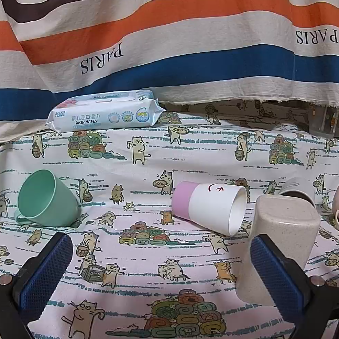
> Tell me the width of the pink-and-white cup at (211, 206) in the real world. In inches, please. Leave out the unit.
2.7
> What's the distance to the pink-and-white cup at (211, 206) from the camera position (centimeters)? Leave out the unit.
29.8
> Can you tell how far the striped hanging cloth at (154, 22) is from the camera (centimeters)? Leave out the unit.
35.8
